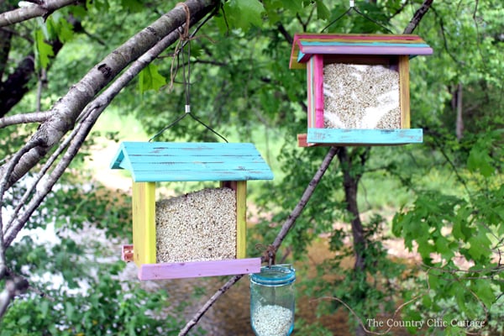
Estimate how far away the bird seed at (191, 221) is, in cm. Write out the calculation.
Edges: (155, 225), (236, 225)
Real span ~ 30.1 cm
Apparent span = 236 - 155 = 81 px
Focal length ~ 580 px
Depth = focal length * real span / apparent span = 580 * 30.1 / 81 = 215.5 cm
